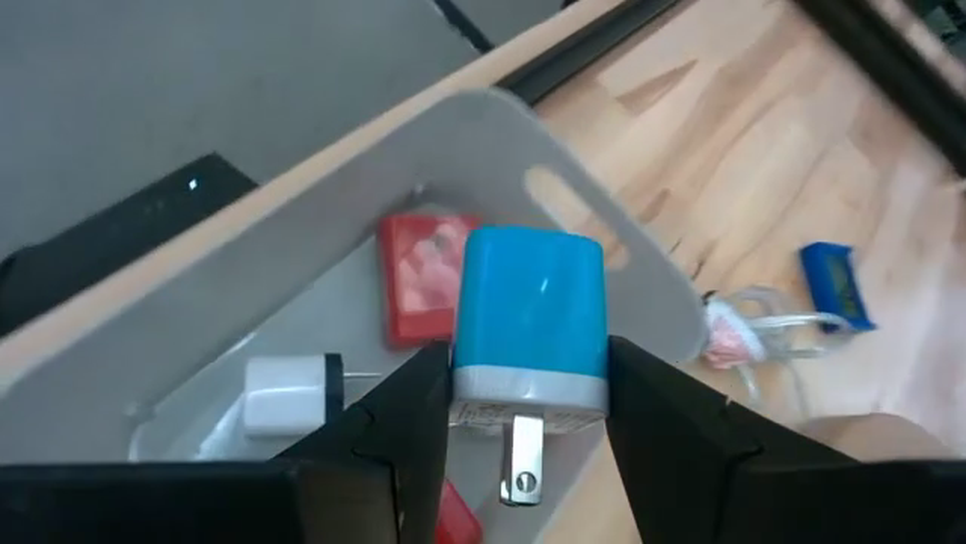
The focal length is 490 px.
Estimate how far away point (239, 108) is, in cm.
114.2
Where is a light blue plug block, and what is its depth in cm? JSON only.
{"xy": [530, 321], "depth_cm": 9.5}
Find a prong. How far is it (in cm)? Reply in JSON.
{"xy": [519, 457], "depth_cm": 9.3}
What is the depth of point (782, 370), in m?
0.310
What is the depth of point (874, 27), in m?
0.514
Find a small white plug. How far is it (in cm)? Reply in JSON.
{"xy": [292, 396], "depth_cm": 18.3}
